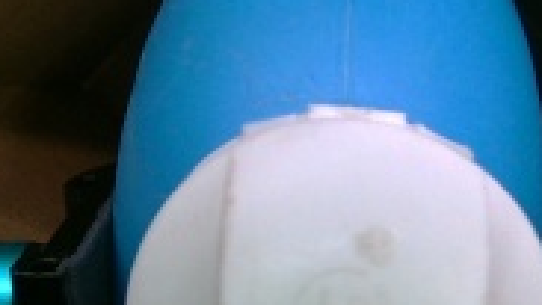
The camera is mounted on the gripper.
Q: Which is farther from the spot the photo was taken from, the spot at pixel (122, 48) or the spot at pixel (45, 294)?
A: The spot at pixel (122, 48).
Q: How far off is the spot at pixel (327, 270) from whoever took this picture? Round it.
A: 2 inches.
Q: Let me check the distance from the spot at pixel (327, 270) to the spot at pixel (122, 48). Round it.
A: 8 inches.
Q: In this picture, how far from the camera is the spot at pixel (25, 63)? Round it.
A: 7 inches.
